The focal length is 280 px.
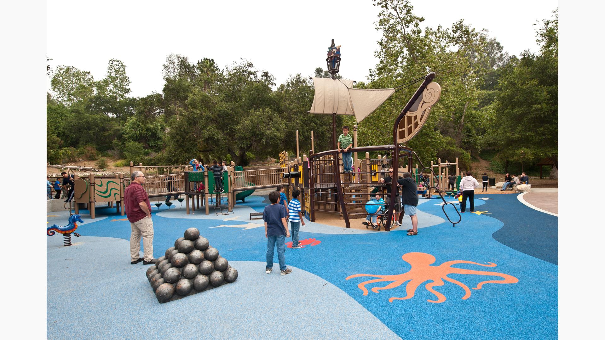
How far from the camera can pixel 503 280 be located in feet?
14.8

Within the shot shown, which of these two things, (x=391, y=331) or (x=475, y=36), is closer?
(x=391, y=331)

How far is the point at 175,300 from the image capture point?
4.11 metres

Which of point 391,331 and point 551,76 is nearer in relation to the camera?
point 391,331

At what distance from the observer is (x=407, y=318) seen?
3445 mm

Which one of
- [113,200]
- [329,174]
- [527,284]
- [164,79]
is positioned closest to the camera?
[527,284]

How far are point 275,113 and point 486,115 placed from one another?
2495 centimetres

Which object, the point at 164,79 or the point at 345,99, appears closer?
the point at 345,99

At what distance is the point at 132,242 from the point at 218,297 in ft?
9.52

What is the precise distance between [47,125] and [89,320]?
45.8 m

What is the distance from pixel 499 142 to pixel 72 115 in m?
54.6

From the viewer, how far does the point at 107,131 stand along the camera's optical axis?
3988cm

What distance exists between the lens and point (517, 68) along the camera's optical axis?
25906mm

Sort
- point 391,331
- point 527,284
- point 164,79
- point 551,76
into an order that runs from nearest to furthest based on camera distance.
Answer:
point 391,331
point 527,284
point 551,76
point 164,79

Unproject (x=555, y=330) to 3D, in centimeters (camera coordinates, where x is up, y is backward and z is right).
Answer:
(-177, -314, 279)

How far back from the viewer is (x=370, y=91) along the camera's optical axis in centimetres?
1144

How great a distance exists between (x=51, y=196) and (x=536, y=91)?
118 ft

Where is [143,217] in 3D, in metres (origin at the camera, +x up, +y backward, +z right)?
(-0.96, -5.70, -3.18)

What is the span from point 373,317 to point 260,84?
2638 cm

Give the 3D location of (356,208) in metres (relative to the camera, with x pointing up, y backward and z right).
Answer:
(-1.50, -11.07, 2.11)

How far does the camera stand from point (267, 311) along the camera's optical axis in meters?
3.71

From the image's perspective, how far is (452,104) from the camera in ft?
76.9

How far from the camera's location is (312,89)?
2962cm
